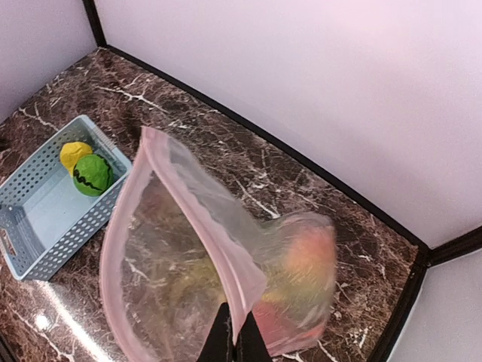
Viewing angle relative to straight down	29°
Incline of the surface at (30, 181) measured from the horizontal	84°
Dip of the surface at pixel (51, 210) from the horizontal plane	0°
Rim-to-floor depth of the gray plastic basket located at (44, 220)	8 centimetres
